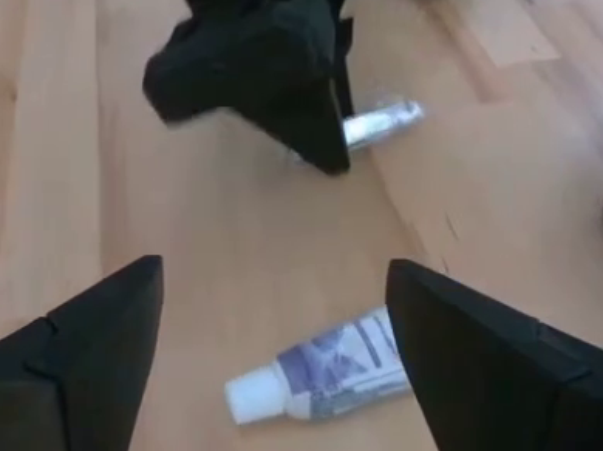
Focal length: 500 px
Going by the picture alone, is the toothpaste tube at x=322, y=369 up or down from the silvery packet at x=381, y=124? One word. Format: JSON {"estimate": "down"}
Lateral avoidance of the silvery packet at x=381, y=124: which direction should the gripper move? Format: JSON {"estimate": "left"}
Can you tell me which way the gripper should slide sideways to line up with the toothpaste tube at x=322, y=369? Format: JSON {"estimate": "right"}
The silvery packet at x=381, y=124 is where the toothpaste tube at x=322, y=369 needs to go. Does it have to move closer to the camera or farther from the camera? Format: JSON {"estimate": "farther"}
